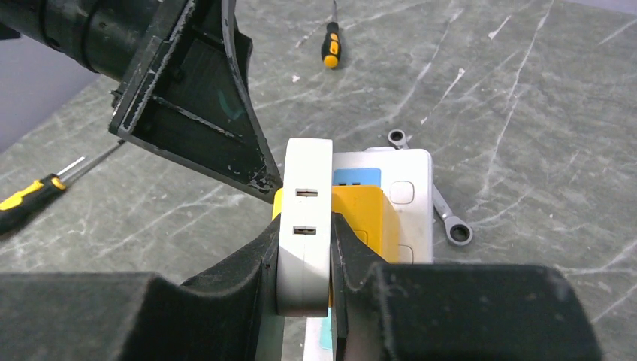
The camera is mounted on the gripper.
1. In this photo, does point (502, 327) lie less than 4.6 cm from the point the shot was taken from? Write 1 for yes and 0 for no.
1
